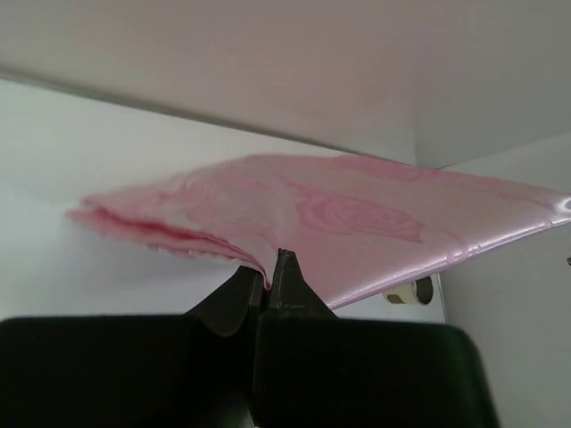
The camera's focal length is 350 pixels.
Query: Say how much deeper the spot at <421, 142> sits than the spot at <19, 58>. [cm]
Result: 37.9 centimetres.
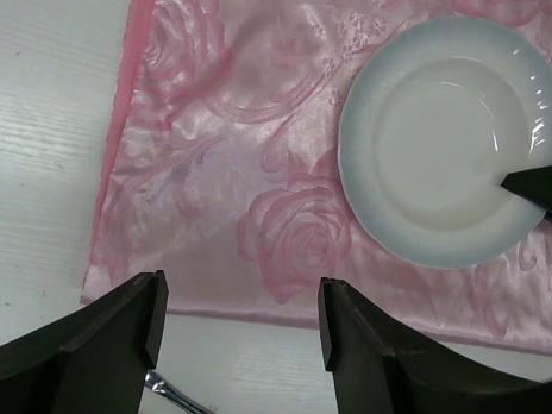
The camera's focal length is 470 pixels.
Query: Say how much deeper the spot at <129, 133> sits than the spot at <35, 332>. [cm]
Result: 25.3 centimetres.
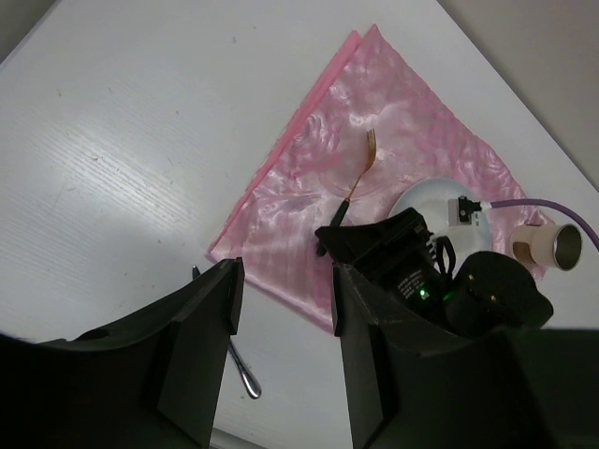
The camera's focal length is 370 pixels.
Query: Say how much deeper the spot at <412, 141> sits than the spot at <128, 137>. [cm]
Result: 14.1 centimetres.
